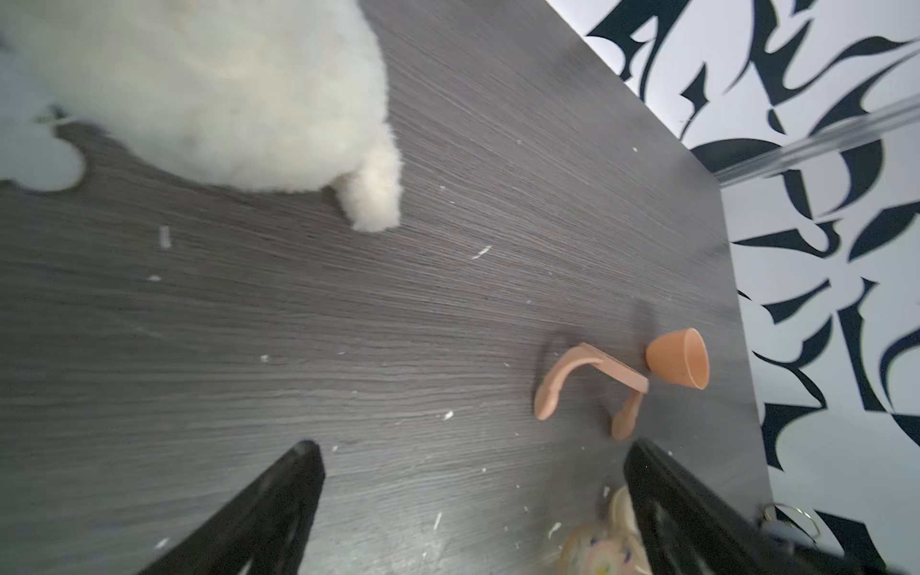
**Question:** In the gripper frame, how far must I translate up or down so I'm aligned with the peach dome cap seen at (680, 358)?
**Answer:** down 14.5 centimeters

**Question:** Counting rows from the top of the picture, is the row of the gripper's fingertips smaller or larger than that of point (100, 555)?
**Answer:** smaller

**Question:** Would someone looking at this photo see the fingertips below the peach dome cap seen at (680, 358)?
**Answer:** yep

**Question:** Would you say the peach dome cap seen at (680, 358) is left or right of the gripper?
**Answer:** right

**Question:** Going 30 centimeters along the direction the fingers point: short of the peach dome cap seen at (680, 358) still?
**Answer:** nope

